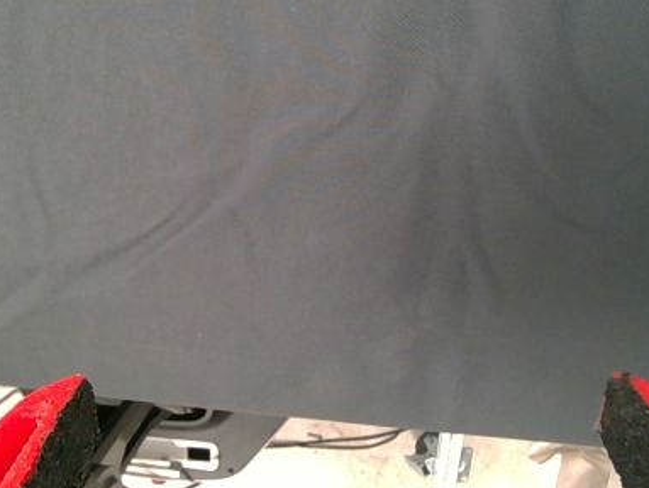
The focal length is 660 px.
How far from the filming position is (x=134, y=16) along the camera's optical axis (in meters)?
0.212

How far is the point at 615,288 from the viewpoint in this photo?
0.811 feet

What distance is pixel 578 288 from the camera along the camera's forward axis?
248 millimetres

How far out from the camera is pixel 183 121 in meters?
0.228

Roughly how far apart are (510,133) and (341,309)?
0.091 m

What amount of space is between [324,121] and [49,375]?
6.39 inches

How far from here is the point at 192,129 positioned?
0.751 ft

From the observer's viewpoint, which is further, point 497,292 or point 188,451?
point 188,451

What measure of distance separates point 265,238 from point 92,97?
0.080m

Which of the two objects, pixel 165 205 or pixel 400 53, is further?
pixel 165 205

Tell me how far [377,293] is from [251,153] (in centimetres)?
7.2

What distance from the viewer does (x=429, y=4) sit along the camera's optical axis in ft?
0.679

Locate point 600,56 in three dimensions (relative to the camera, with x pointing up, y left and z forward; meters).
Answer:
(0.060, -0.088, 0.211)

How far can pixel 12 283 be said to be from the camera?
0.259 metres

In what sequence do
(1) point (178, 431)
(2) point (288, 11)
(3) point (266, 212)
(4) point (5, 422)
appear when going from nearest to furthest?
1. (4) point (5, 422)
2. (2) point (288, 11)
3. (3) point (266, 212)
4. (1) point (178, 431)

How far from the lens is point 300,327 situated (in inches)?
10.33

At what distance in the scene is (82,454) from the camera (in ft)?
0.287

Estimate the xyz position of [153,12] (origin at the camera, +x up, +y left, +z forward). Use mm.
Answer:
(76, 56, 212)

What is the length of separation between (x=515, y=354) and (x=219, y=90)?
0.153 m

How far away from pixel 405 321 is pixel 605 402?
162 millimetres

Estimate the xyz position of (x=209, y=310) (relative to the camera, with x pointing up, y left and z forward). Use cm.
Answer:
(-2.7, 4.6, 26.1)

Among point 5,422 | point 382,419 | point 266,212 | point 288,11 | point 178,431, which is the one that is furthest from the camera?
point 178,431

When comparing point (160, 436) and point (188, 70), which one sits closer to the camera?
point (188, 70)
